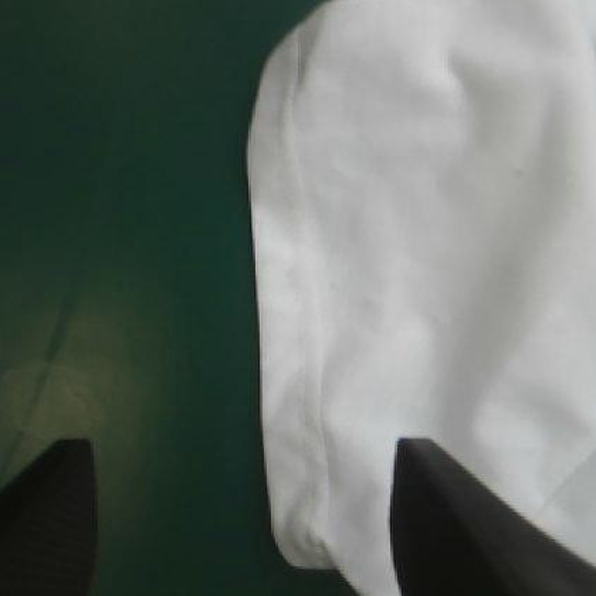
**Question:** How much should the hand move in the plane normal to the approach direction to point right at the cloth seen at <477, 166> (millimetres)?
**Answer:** 78 right / 31 up

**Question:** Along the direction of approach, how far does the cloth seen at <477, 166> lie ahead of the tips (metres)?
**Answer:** 0.136

